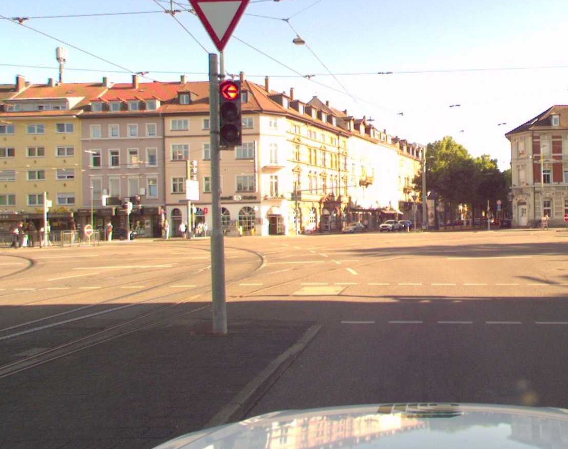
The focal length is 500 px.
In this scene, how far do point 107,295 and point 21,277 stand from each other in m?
6.13

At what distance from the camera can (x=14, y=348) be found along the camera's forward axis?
672cm

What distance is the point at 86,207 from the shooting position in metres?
66.1

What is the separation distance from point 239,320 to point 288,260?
10.1 metres

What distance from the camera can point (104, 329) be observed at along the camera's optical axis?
7.52 meters

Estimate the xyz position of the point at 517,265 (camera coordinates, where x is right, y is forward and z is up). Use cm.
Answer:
(657, 1297, -117)

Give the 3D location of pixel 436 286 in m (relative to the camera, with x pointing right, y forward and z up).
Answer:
(3.15, 9.82, -1.26)

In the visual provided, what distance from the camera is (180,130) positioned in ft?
207

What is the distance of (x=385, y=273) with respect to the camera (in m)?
12.3

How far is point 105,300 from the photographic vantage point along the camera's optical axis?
34.0 ft

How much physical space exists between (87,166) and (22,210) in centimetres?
918

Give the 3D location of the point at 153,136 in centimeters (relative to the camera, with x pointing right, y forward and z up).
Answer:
(-1420, 6417, 1032)

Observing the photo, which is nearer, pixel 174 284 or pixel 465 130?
pixel 174 284

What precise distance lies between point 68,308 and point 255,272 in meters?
5.16

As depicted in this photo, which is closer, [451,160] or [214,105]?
[214,105]

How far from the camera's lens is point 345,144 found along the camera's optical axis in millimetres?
75834

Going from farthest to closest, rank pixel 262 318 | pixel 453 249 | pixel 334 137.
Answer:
pixel 334 137, pixel 453 249, pixel 262 318

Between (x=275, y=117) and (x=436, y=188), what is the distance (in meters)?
24.3

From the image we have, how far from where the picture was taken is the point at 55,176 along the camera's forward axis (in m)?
67.2

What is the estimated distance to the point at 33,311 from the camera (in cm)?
932

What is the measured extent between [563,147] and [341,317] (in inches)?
2128

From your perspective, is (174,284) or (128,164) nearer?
(174,284)

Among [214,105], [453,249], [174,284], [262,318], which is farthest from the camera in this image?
[453,249]
